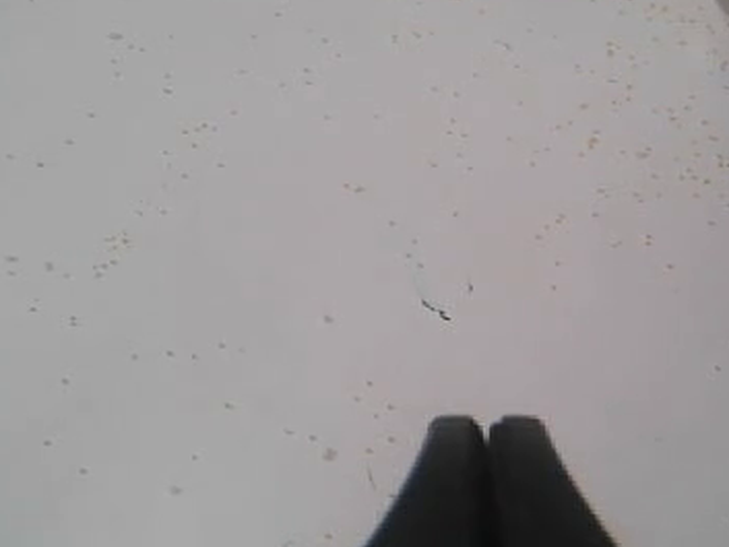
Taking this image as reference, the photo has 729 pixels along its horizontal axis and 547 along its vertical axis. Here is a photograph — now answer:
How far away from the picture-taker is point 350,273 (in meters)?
0.411

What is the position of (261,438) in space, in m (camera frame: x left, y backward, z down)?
(0.037, -0.384, 0.060)

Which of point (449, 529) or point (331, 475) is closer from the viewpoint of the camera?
point (449, 529)

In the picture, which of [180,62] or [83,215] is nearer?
[83,215]

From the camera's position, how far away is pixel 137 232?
1.416ft

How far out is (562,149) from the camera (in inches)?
16.77

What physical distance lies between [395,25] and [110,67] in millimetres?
131

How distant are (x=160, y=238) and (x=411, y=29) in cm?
14.8

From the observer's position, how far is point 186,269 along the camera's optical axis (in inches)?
16.55

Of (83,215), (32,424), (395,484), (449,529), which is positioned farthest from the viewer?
(83,215)

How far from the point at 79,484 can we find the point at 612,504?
19.1cm

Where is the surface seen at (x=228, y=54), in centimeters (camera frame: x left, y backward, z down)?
(6.2, -47.0, -10.0)

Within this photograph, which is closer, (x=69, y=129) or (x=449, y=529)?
(x=449, y=529)

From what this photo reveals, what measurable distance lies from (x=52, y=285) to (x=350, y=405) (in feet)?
0.435

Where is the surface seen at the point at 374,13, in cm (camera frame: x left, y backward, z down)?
(-0.5, -47.2, -12.2)

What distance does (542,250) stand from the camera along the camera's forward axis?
1.329ft

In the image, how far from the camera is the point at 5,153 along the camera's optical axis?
1.501 feet

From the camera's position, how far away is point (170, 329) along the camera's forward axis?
1.341ft

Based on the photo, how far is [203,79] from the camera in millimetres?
465

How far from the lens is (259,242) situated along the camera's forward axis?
0.422m

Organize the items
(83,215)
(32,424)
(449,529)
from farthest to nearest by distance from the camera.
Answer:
(83,215) → (32,424) → (449,529)

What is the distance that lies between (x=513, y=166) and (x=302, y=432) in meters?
0.141
